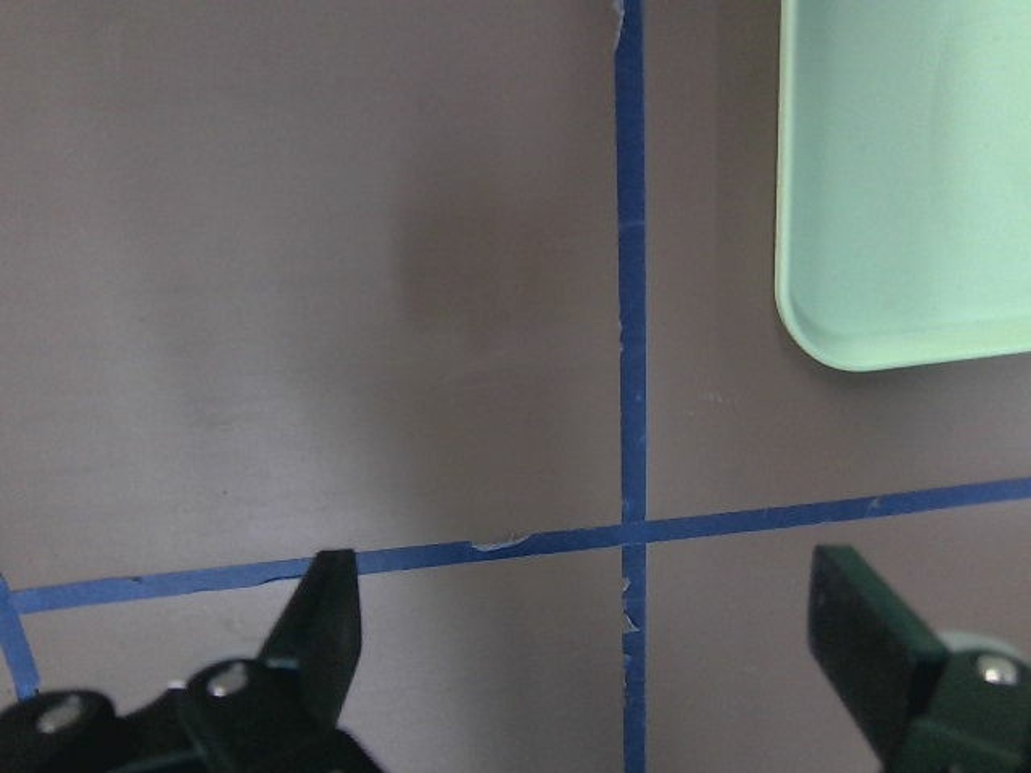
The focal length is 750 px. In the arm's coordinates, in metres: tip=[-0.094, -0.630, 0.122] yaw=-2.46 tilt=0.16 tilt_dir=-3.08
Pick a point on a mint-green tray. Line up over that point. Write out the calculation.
Mint-green tray: pixel (904, 176)
Going straight down, the gripper lands at: (523, 393)
Gap right in the image ~ 0.135 m
Gap up in the image ~ 0.074 m
Image right, in the arm's axes = (cos(yaw), sin(yaw)) = (cos(-2.46), sin(-2.46)) = (-0.777, -0.630)
Image up, in the arm's axes = (-sin(yaw), cos(yaw)) = (0.630, -0.777)
Move = gap right * image right + gap up * image up = 0.135 * (-0.777, -0.630) + 0.074 * (0.630, -0.777) = (-0.058, -0.143) m
Target = tip + move = (-0.094, -0.630) + (-0.058, -0.143) = (-0.152, -0.773) m
Length of the move = sqrt((-0.058)**2 + (-0.143)**2) = 0.154 m
Lined up already (within 0.02 m)? 0.154 >= 0.02, so no
